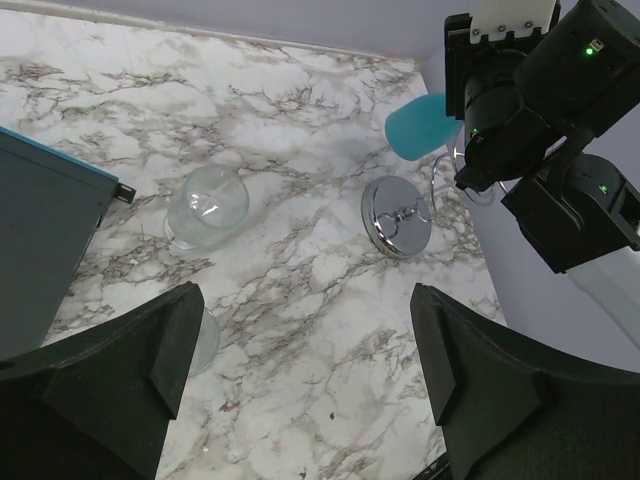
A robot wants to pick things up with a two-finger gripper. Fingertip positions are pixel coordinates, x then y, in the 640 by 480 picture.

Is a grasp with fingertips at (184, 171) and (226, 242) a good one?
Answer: Yes

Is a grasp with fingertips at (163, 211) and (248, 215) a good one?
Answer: Yes

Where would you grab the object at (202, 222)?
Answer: [[174, 176], [239, 235]]

